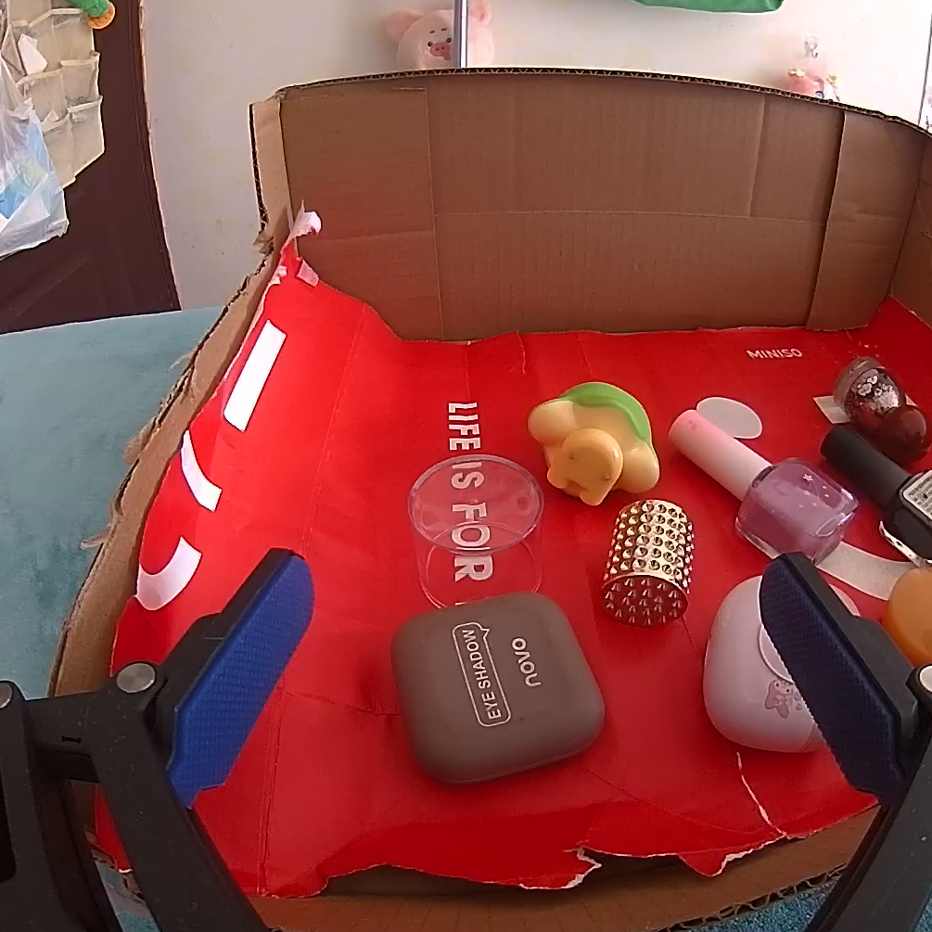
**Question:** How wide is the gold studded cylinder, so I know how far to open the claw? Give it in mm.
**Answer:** 24

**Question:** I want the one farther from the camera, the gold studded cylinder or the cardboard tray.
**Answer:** cardboard tray

